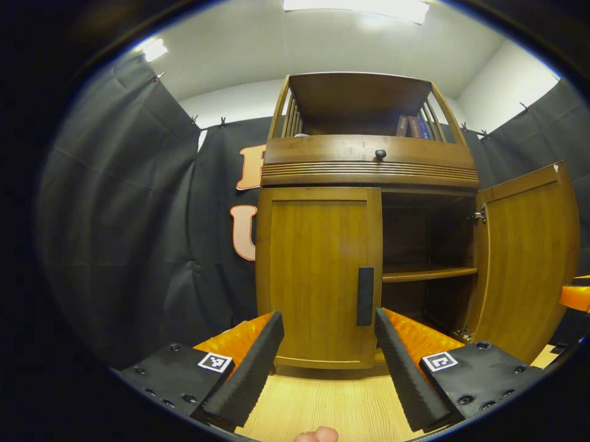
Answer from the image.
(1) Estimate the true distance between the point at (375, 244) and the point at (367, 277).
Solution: 8.6 cm
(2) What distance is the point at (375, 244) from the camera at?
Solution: 38.6 cm
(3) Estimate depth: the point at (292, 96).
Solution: 68.0 cm
